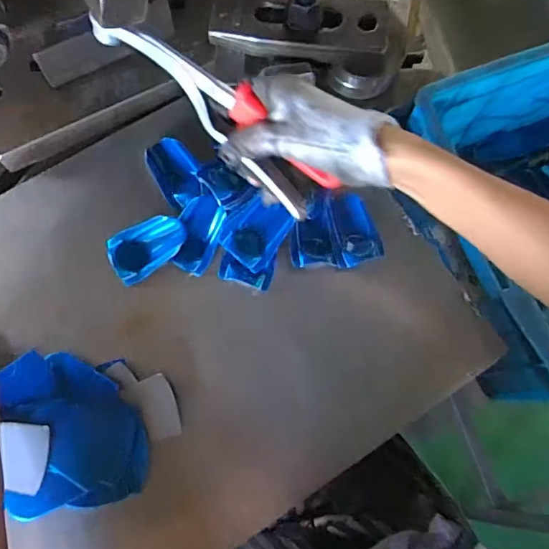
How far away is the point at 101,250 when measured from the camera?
1.377 feet

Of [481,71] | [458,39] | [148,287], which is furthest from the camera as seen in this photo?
[458,39]

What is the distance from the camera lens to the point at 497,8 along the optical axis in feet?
5.012

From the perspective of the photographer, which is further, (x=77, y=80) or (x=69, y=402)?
(x=77, y=80)

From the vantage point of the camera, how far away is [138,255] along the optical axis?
0.418m

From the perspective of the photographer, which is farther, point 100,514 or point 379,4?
point 379,4

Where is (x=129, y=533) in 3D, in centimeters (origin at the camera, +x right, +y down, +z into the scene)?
(-10.6, 18.9, 37.3)

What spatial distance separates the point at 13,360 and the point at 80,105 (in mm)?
222

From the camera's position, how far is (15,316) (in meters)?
0.402

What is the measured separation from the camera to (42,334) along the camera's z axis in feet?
1.305

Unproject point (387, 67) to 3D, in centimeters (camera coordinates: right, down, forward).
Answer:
(10.3, -18.9, 45.5)

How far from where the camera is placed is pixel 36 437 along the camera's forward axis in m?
0.368

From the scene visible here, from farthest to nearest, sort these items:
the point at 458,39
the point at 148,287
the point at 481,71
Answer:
the point at 458,39 → the point at 481,71 → the point at 148,287

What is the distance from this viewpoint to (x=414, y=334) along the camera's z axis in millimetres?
514

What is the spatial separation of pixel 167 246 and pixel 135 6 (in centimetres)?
20.2

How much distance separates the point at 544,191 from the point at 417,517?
371 millimetres

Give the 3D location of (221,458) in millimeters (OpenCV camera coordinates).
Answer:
(-42, 143, 398)

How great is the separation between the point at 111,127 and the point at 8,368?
22.4cm

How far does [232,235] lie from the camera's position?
0.405 m

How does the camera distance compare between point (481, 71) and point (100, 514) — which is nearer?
point (100, 514)

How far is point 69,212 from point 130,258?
71 mm

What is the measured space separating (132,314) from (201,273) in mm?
66

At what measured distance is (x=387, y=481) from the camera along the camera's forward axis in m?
0.522
